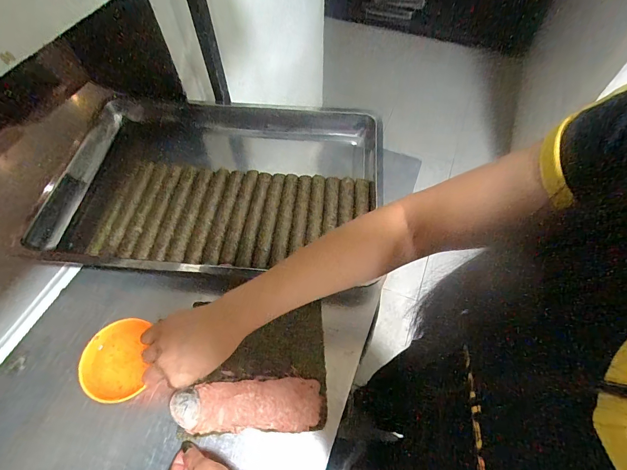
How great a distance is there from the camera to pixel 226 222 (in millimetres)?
588

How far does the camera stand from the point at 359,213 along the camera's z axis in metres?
0.612

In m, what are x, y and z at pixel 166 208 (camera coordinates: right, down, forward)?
(-0.260, -0.046, 0.596)

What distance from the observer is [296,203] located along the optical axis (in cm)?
60.6

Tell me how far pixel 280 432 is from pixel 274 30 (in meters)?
1.360

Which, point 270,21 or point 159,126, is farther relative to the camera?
point 270,21

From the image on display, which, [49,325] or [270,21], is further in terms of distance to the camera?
[270,21]

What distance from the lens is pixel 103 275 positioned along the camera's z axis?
0.554m

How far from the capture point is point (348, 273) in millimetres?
354

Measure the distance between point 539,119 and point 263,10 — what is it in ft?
3.364

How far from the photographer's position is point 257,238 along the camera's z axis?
573 mm

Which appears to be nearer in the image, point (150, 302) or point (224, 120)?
point (150, 302)

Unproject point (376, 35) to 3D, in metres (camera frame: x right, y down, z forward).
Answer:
(0.177, -0.554, 0.935)

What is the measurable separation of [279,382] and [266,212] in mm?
282

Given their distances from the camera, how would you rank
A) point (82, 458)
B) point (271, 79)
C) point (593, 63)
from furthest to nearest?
1. point (271, 79)
2. point (593, 63)
3. point (82, 458)

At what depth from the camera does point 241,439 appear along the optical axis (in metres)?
0.444

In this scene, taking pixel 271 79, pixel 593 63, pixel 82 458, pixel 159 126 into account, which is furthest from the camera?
pixel 271 79

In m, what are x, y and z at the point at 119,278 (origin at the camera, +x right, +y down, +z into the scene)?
(-0.318, 0.071, 0.550)

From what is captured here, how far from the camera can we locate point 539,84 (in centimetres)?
107.5

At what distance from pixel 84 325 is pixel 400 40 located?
3.341 ft

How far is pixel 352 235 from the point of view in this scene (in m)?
0.345

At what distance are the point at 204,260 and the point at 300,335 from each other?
7.96 inches

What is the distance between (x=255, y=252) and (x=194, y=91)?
41.6 centimetres
